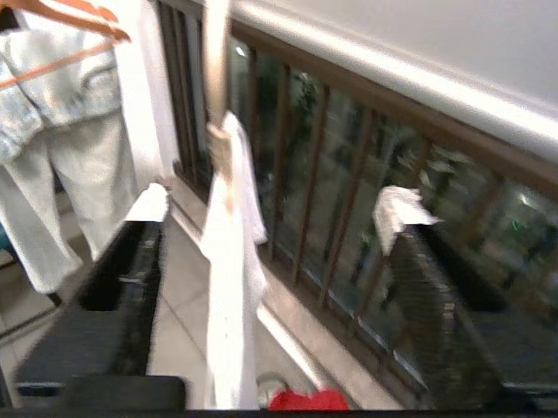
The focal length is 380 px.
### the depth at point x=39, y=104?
84 centimeters from the camera.

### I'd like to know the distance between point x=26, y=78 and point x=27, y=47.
Approximately 7 centimeters.

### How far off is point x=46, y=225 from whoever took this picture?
Looks like 106 centimeters.

